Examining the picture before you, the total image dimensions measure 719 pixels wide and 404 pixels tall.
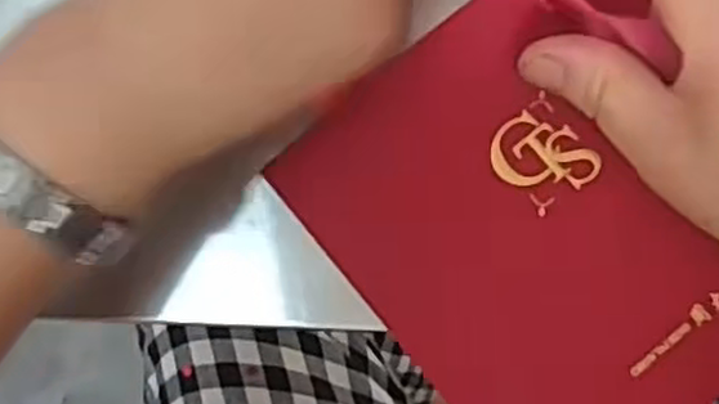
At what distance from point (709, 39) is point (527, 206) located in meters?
0.077

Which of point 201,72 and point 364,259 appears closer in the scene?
point 201,72

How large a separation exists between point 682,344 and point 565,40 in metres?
0.096

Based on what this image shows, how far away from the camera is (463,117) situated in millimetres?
273

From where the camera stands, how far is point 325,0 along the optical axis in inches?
8.80

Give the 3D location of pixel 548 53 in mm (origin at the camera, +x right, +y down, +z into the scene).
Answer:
(56, -44, 266)

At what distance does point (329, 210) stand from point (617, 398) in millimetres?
102

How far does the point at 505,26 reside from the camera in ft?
0.894

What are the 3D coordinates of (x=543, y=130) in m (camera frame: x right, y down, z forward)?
(0.057, -0.022, 0.280)

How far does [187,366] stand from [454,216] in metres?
0.268

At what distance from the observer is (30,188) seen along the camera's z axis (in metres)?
0.207

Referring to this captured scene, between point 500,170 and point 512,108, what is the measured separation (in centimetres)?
2.0

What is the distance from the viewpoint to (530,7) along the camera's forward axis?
273 millimetres

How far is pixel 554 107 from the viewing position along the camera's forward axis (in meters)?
0.280

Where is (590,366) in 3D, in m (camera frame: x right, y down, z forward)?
(0.069, 0.049, 0.267)

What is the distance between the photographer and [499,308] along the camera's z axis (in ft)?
0.885

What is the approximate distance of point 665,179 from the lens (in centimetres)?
25.4

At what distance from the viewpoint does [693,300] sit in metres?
0.268

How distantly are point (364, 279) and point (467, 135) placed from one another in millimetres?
54

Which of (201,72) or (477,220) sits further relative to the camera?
(477,220)

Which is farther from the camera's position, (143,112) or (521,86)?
(521,86)
